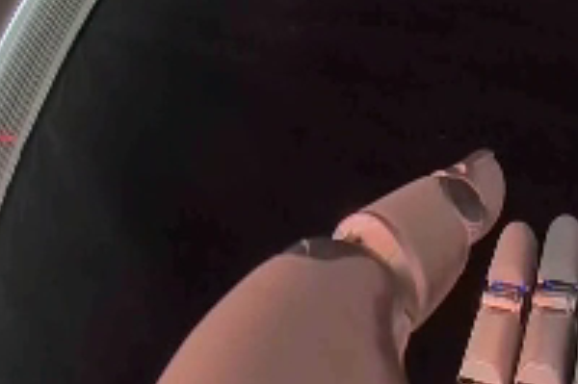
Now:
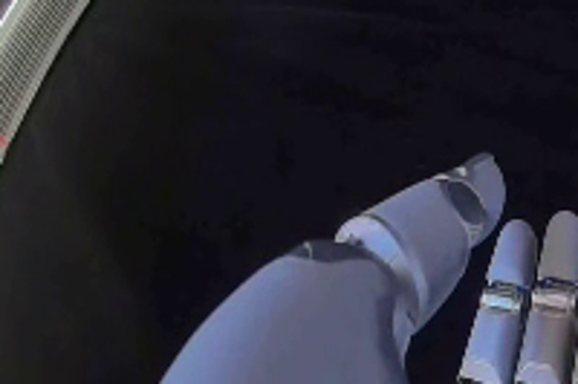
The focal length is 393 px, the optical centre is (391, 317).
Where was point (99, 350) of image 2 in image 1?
[122, 341]
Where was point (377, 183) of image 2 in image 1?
[392, 158]
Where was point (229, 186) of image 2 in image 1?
[248, 168]
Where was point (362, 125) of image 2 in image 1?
[380, 100]
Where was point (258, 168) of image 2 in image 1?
[277, 149]
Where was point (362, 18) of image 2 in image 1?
out of view
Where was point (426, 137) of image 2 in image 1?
[445, 109]
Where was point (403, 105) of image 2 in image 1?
[420, 78]
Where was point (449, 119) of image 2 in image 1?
[467, 91]
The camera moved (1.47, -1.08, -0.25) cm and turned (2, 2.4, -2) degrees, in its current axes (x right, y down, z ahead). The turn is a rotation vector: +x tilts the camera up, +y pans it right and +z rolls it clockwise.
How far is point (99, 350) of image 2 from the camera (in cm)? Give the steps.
Same point in image 1: (122, 341)
Lens distortion: too large to triangulate
Depth by eye ≈ 63.2 cm
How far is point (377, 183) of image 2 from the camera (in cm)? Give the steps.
Same point in image 1: (392, 158)
Lens distortion: too large to triangulate
Depth by eye ≈ 61.2 cm
